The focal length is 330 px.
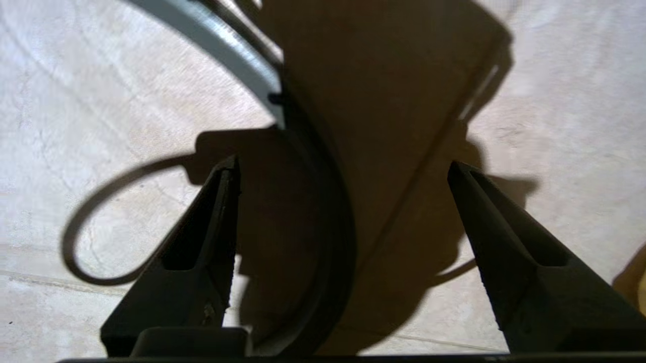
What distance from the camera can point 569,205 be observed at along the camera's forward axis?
6.84 inches

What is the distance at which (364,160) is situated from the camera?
0.145m

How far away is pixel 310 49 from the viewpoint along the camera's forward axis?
0.118 meters

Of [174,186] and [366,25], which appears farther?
[174,186]

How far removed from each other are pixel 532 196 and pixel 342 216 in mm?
100

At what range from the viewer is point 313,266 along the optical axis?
0.570ft

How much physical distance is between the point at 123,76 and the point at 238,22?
46mm

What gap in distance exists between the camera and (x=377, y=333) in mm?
213

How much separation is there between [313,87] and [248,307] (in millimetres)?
126

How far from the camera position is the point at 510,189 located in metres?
0.163

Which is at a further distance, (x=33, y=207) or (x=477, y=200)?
(x=33, y=207)

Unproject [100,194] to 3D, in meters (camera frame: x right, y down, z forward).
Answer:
(-0.096, 0.005, 0.139)

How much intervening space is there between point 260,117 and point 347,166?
0.043 metres

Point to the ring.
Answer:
(222,48)

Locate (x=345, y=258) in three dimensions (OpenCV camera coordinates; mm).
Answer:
(11, 38, 167)

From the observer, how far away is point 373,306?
199 millimetres

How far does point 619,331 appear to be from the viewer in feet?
0.197

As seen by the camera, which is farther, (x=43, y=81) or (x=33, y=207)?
(x=33, y=207)
